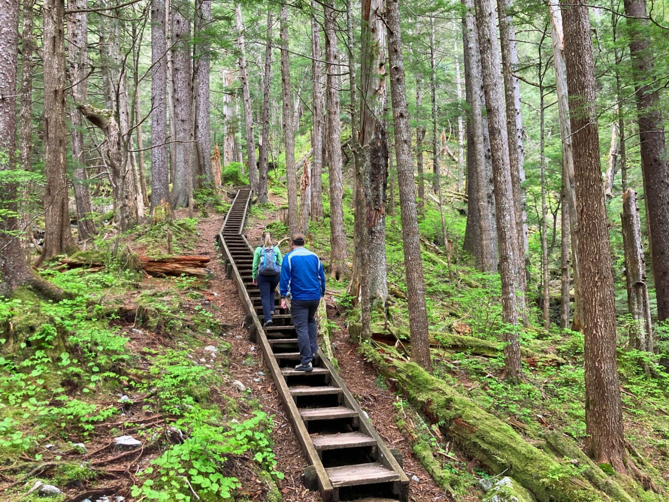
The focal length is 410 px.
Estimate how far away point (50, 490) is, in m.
3.10
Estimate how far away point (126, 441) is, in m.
3.90
